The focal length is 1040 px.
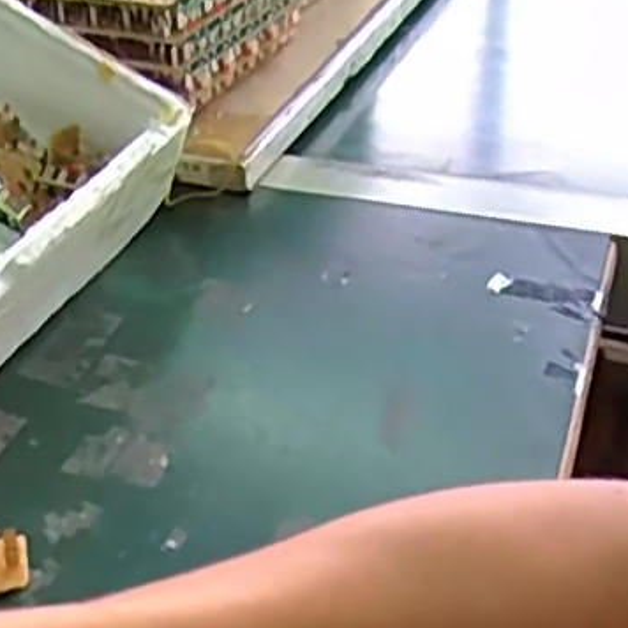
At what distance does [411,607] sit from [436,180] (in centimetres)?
38.2

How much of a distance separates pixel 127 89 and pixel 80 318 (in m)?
0.126

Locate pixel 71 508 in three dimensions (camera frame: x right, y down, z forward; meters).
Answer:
(-0.098, 0.079, 0.425)

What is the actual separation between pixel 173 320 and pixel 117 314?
3.2cm

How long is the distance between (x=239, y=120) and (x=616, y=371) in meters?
0.365

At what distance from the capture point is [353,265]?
0.537 m

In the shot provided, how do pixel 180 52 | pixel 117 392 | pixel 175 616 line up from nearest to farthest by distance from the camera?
pixel 175 616 → pixel 117 392 → pixel 180 52

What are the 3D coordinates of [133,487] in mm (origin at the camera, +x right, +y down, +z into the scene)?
(-75, 71, 433)

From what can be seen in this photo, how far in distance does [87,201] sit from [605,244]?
0.266m

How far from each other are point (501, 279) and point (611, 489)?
234 millimetres

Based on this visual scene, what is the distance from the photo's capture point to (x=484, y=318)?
527mm

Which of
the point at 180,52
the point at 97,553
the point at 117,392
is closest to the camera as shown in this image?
the point at 97,553

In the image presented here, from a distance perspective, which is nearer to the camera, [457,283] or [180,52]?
[457,283]

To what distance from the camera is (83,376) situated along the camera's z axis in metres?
0.488

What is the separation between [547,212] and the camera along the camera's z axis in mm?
599

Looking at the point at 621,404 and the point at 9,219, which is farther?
the point at 621,404

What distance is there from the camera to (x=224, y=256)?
588mm

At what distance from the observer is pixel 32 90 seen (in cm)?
56.9

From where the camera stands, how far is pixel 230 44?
630mm

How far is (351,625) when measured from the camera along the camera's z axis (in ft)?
0.837

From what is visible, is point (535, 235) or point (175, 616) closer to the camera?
point (175, 616)

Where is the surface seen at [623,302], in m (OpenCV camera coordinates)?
(0.165, -0.007, 0.575)

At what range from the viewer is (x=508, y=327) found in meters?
0.522
